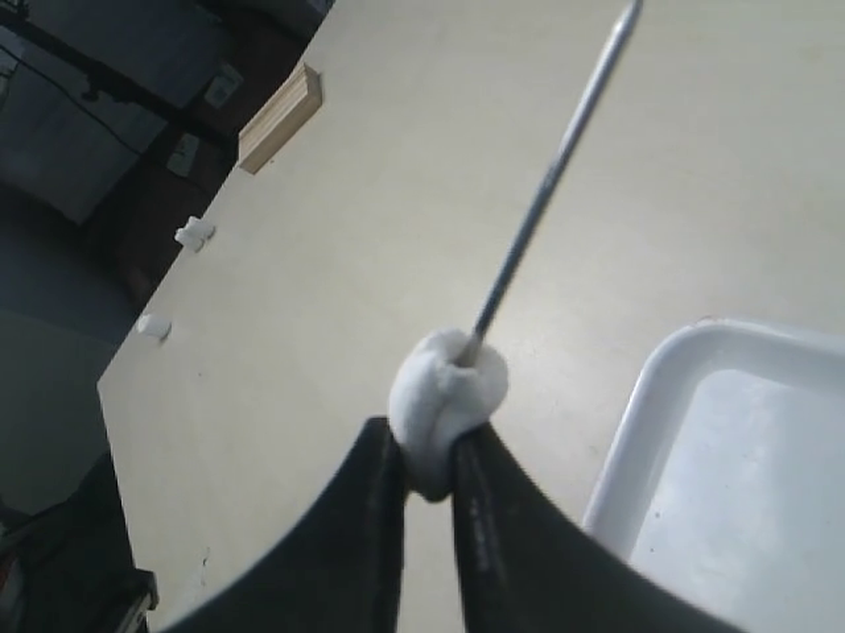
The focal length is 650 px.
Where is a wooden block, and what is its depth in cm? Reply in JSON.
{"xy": [280, 118], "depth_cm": 61.7}
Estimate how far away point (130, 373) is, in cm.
66.4
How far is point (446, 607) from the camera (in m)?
0.291
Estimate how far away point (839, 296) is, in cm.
23.3
